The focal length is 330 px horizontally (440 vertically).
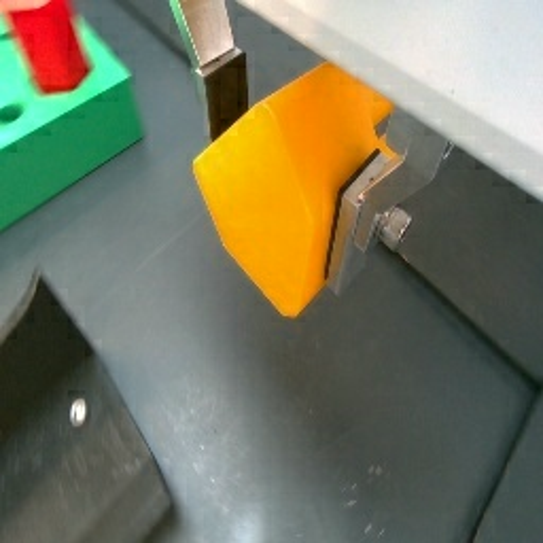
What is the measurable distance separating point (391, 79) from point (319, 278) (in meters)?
0.079

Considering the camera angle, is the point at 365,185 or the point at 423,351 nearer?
the point at 365,185

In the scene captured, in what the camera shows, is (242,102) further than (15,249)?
No

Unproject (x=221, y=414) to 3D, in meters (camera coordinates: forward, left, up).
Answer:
(0.214, 0.028, -0.070)

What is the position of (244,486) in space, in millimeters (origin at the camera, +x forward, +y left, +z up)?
(196, 12, -96)

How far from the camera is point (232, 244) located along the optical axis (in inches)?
6.29

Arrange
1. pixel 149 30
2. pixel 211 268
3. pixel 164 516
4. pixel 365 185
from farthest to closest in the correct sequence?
1. pixel 149 30
2. pixel 211 268
3. pixel 164 516
4. pixel 365 185

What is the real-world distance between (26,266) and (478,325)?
346mm

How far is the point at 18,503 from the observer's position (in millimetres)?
184

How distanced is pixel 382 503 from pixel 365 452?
22 mm

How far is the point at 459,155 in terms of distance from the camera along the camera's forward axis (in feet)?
0.784

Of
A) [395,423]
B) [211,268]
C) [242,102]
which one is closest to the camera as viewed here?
[242,102]

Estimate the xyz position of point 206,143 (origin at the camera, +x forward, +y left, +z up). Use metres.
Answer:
(0.328, 0.058, 0.096)

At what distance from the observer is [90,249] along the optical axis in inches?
10.63

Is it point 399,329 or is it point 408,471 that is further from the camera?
point 399,329

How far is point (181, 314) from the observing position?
0.245 metres

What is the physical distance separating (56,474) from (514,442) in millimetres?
280

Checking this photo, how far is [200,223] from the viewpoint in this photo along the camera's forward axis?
283 mm

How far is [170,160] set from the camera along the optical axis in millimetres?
317

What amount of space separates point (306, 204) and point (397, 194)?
0.030 metres

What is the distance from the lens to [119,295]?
0.824 feet

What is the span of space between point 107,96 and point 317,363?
0.802 feet

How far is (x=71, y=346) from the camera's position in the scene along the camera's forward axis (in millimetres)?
206
